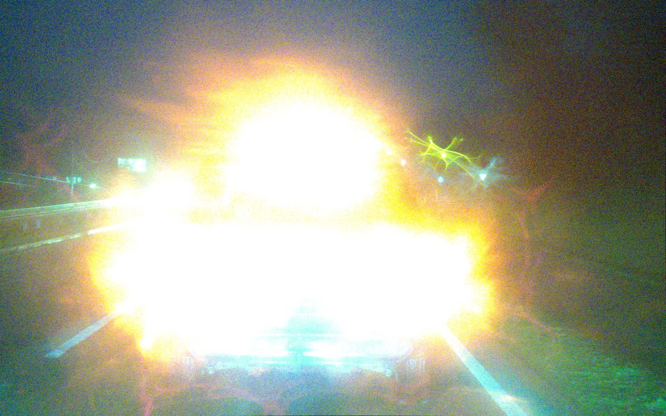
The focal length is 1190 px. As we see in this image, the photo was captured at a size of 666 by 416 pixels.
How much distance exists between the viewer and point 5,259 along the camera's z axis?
69.4 feet

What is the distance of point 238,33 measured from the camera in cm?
712

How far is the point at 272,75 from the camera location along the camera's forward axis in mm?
7276

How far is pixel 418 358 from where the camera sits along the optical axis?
7257mm

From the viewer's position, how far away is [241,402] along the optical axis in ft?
25.1

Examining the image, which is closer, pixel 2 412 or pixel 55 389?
pixel 2 412

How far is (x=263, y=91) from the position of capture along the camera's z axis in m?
7.17

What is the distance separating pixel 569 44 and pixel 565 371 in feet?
114

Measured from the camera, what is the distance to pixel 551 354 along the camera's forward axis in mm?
9869

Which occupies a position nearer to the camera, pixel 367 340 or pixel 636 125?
pixel 367 340

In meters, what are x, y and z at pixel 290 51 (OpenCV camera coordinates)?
(-0.24, -0.92, 7.18)

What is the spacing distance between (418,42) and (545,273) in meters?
12.1

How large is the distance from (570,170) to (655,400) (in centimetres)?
3197

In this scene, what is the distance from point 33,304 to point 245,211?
25.8ft

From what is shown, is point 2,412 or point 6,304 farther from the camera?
point 6,304

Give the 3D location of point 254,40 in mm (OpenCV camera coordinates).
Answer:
(-459, -977, 7156)

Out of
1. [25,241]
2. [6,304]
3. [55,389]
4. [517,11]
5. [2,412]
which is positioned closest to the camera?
[2,412]

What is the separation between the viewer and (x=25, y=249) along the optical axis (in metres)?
23.3

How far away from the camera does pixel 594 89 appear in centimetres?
3806

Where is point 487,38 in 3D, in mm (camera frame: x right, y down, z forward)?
(5814, -6093, 44031)

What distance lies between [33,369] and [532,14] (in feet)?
119

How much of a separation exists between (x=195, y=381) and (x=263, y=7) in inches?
91.2

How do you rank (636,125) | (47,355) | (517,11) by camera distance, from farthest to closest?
1. (517,11)
2. (636,125)
3. (47,355)
